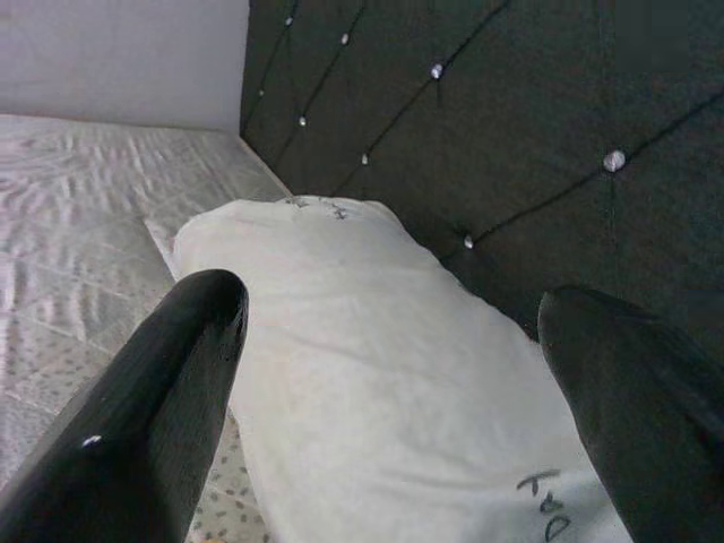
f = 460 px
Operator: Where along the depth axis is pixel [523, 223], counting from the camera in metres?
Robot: The depth is 0.53 meters.
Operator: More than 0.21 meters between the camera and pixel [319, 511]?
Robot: Yes.
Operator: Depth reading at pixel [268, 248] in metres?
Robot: 0.55 meters.
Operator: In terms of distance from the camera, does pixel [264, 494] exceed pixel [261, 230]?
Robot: No.
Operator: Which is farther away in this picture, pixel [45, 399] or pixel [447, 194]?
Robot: I'd go with pixel [447, 194].
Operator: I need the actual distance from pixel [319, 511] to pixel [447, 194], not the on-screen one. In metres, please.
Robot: They're about 0.43 meters apart.
